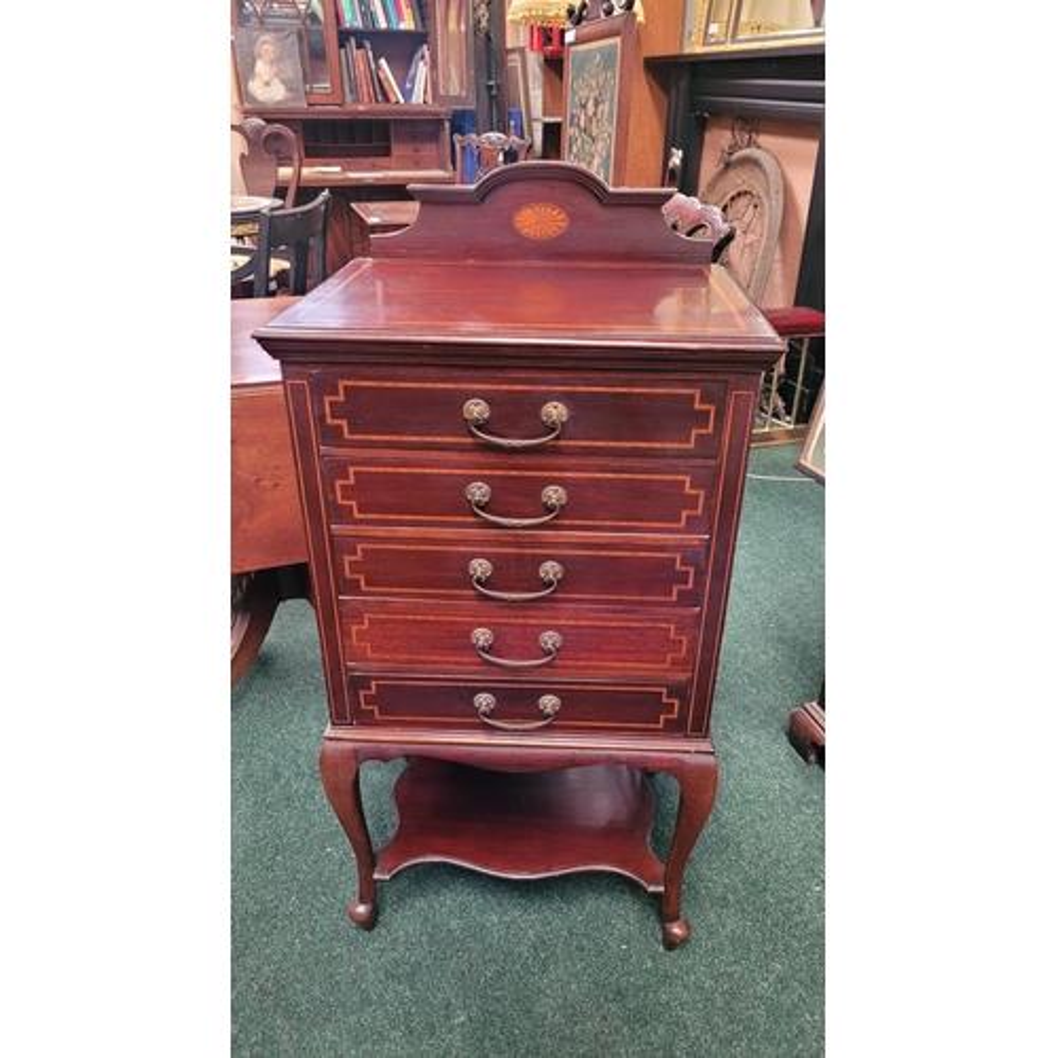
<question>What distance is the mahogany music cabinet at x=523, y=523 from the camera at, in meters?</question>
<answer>1.082 m</answer>
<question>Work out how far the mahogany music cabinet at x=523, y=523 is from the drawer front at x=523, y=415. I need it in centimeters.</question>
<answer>11.9 cm</answer>
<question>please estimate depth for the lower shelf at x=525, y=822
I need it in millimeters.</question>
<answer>1484 mm</answer>
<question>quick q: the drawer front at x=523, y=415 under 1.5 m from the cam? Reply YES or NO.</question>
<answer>YES</answer>
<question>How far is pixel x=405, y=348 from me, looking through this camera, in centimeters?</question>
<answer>101.0 cm</answer>
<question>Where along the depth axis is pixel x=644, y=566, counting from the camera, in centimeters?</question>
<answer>111.1 cm</answer>
